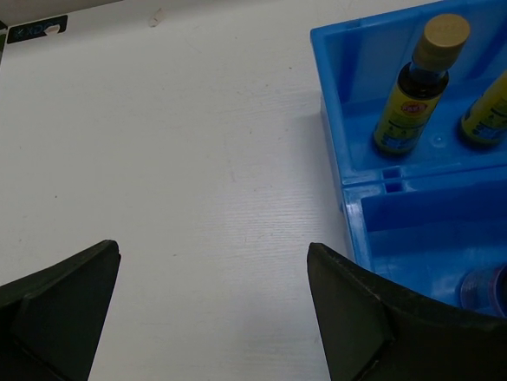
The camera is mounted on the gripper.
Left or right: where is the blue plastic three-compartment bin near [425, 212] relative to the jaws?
Right
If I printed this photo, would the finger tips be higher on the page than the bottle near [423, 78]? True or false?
False
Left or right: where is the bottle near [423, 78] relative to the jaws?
Right
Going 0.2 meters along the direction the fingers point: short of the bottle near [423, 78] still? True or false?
False
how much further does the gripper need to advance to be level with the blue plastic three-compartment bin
0.103 meters
